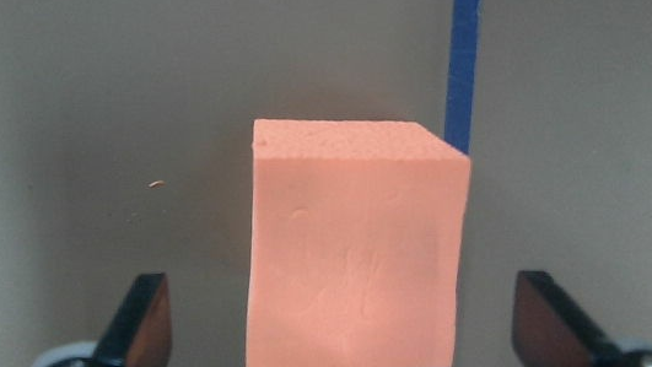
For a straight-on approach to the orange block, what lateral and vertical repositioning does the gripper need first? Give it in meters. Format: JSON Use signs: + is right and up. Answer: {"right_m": 0.005, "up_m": 0.025}
